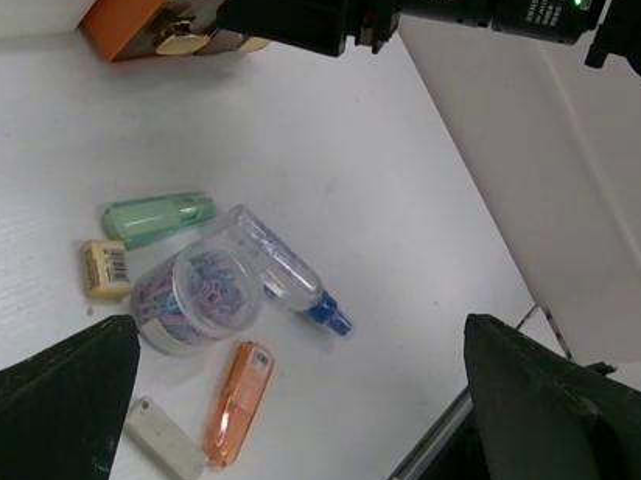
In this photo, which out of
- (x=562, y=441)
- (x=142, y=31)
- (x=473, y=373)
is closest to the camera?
(x=562, y=441)

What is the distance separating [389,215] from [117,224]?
31.5 centimetres

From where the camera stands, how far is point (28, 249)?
33.2cm

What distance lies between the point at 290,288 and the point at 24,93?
8.38 inches

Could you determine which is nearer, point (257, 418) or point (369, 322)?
point (257, 418)

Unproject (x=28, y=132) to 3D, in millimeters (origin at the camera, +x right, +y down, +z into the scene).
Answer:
(-172, -63, 359)

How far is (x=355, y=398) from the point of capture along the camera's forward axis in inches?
18.69

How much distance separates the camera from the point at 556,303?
2.589 ft

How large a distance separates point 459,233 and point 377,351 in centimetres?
24.4

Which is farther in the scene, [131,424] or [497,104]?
[497,104]

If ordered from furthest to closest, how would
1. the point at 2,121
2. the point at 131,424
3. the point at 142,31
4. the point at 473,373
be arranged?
the point at 142,31 > the point at 2,121 > the point at 131,424 > the point at 473,373

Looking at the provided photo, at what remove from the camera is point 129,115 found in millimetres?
420

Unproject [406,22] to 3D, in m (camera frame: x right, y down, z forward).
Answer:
(0.112, -0.283, 0.800)

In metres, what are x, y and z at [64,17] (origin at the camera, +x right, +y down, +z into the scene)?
(-0.162, -0.141, 0.387)

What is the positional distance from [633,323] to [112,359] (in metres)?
0.757

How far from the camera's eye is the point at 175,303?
0.339 metres

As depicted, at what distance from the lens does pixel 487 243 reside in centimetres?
75.5

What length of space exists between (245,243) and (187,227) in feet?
0.138

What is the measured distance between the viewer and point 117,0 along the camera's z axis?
15.31 inches

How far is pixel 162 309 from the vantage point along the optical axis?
346 millimetres

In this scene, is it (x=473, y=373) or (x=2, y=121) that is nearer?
(x=473, y=373)

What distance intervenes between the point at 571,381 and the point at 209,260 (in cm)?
28.5

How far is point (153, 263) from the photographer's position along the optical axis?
1.269 ft
